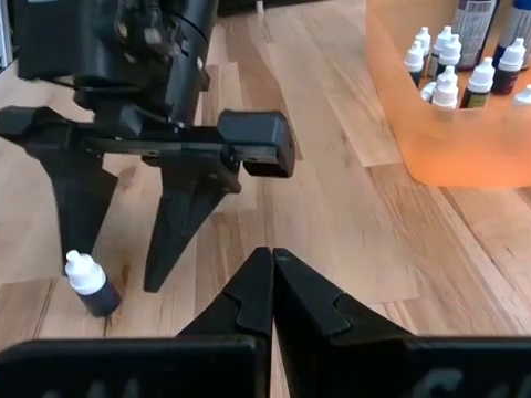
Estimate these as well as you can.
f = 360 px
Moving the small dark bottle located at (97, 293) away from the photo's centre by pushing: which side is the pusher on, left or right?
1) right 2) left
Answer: 1)
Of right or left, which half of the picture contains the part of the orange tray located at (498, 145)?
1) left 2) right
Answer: 2)
